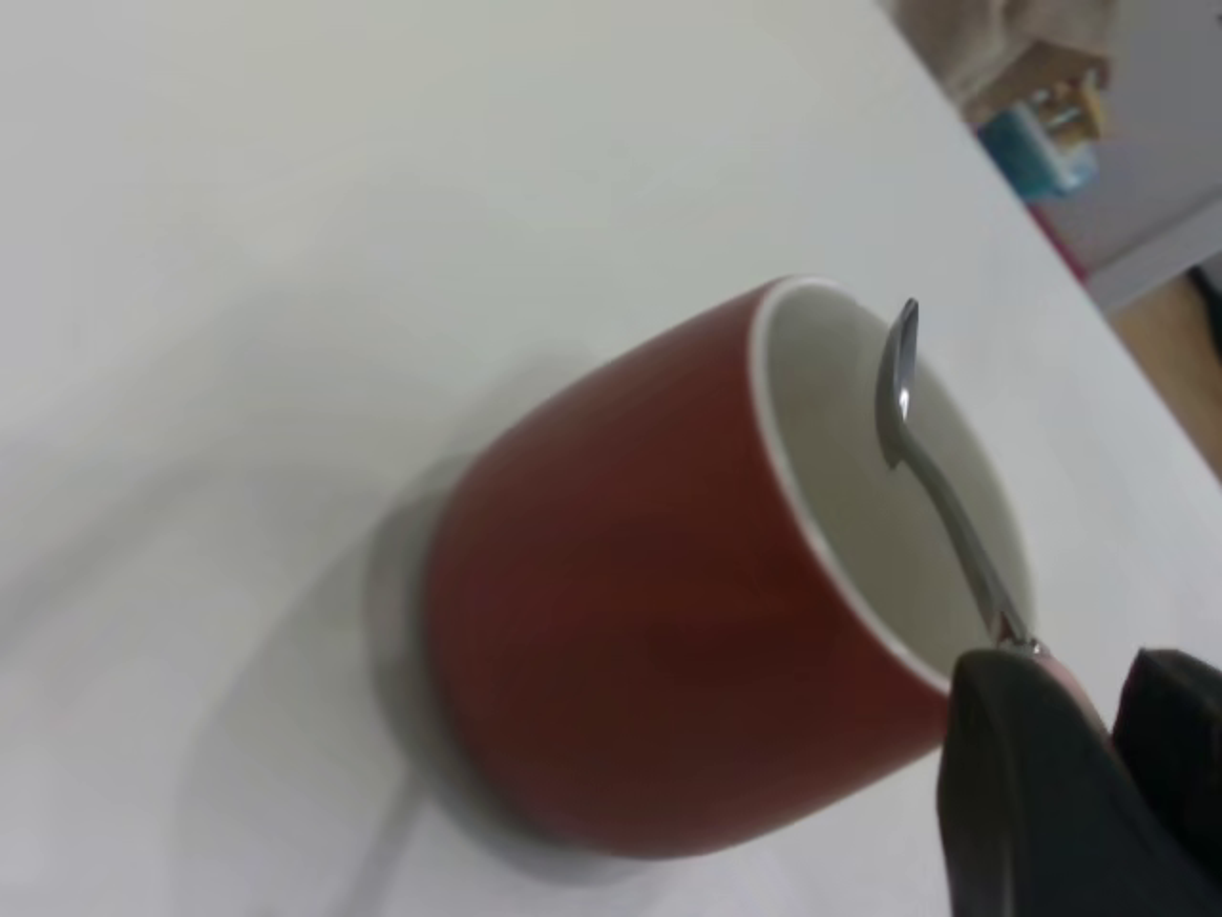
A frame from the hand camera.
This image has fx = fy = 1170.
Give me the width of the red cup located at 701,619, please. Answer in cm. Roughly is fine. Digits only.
10

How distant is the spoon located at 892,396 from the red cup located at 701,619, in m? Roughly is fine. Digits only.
0.07

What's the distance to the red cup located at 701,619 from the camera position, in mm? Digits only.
176

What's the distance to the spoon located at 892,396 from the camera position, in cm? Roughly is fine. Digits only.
22

